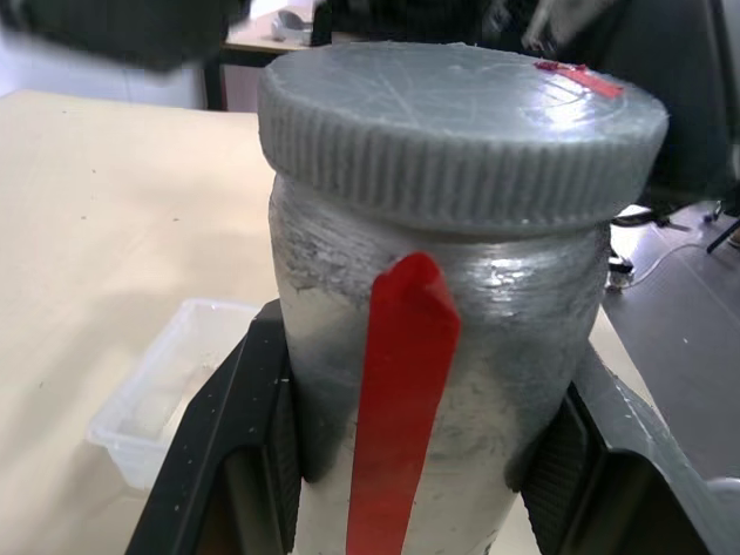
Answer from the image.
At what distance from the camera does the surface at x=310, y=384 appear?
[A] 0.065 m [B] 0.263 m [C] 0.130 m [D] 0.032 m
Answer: [A] 0.065 m
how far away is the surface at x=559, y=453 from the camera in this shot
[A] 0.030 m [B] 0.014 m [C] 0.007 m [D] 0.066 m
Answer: [D] 0.066 m
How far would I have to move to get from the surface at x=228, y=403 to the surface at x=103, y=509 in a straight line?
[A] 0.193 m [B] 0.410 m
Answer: [A] 0.193 m
